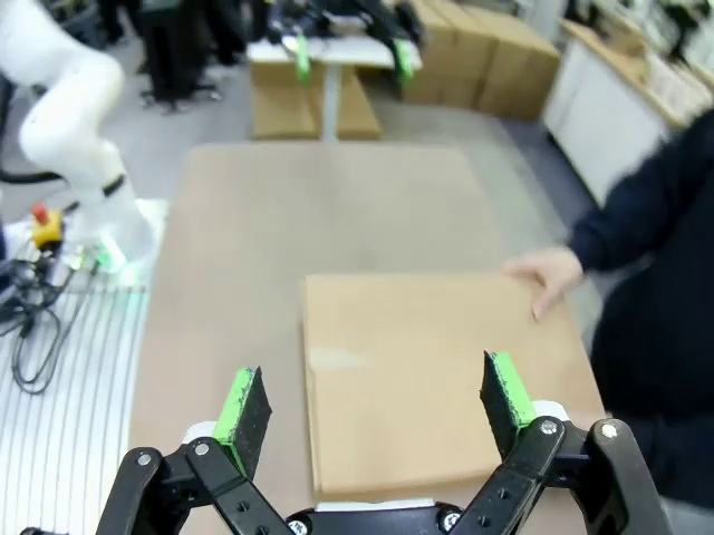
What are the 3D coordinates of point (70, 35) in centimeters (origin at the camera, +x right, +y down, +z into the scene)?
(-260.7, -219.6, 252.9)

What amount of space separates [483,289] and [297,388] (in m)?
0.27

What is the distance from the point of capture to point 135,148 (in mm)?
2030

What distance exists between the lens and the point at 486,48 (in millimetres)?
2207

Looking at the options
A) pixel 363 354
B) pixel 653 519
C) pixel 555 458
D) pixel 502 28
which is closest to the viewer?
pixel 653 519

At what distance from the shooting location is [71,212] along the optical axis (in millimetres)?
783

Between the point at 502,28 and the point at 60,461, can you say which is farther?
the point at 502,28

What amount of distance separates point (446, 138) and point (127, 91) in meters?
2.28

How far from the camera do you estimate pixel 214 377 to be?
496 mm

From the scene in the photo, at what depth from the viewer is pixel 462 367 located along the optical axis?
0.43m

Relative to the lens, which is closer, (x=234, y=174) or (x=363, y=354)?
(x=363, y=354)

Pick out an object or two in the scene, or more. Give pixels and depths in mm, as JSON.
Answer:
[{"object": "box", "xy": [424, 390], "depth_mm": 408}]

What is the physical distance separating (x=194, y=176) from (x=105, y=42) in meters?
3.50

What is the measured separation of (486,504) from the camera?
0.230 ft

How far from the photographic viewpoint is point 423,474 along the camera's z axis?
13.93 inches

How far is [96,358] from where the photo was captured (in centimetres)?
61.4

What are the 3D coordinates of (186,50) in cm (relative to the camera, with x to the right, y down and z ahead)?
(-105.6, -139.7, 208.0)

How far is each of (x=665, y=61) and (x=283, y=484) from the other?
97.01 inches
